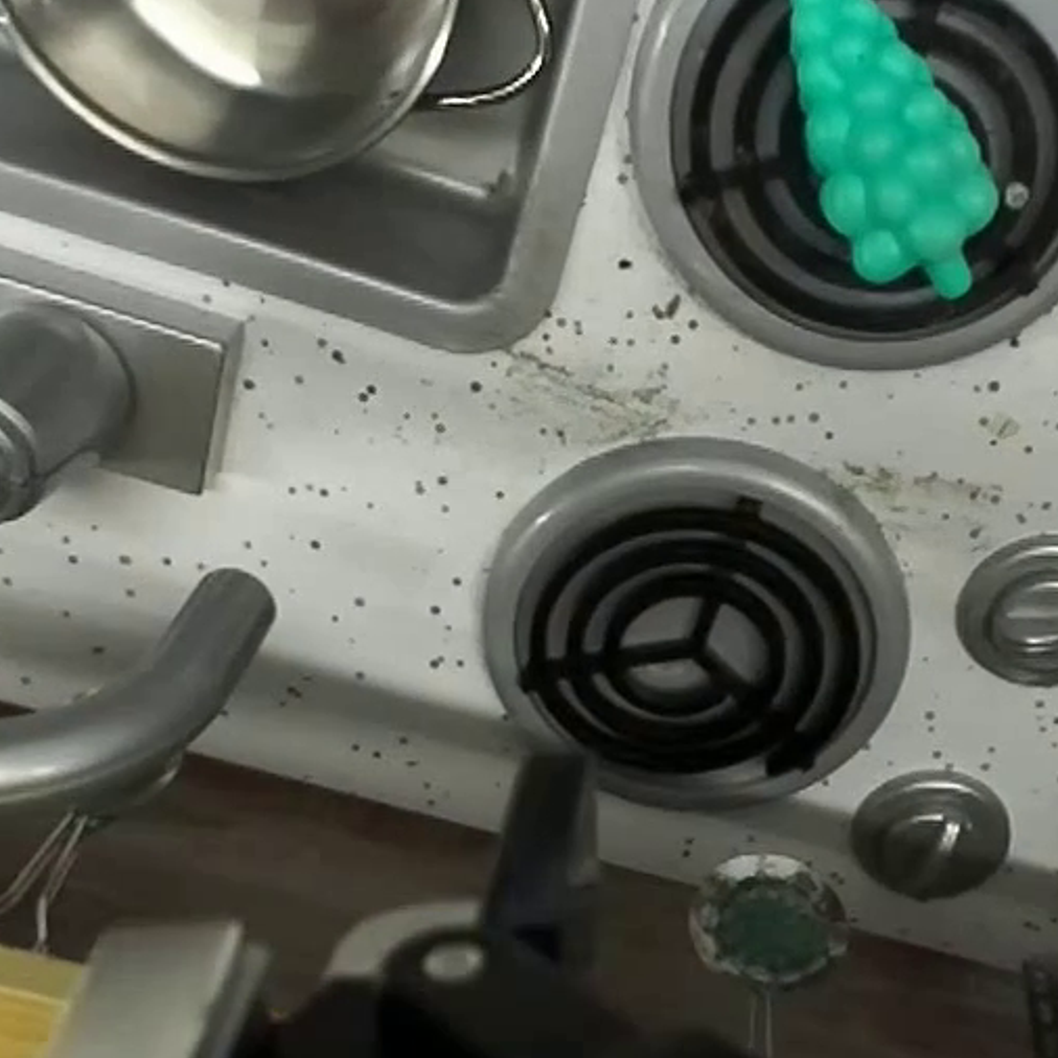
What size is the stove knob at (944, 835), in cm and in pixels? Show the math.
True span ≈ 5.4 cm
Edges: (852, 835), (1008, 835)
Span in the image = 1008 - 852 = 156 px
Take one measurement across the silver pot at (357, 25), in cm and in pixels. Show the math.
True span ≈ 14.5 cm
Edges: (3, 25), (550, 25)
Span in the image = 550 - 3 = 547 px
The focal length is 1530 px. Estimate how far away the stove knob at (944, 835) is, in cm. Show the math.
Depth = focal length · true span / span in the image = 1530 · 5.4 / 156 = 53.0 cm
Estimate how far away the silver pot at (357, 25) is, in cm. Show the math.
Depth = focal length · true span / span in the image = 1530 · 14.5 / 547 = 40.6 cm
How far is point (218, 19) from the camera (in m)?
0.425
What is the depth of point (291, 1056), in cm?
11.0
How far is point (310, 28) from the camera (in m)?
0.423
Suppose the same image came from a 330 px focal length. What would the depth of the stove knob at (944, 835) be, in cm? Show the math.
Depth = focal length · true span / span in the image = 330 · 5.4 / 156 = 11.4 cm
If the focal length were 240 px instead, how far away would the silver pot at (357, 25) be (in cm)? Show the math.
Depth = focal length · true span / span in the image = 240 · 14.5 / 547 = 6.4 cm
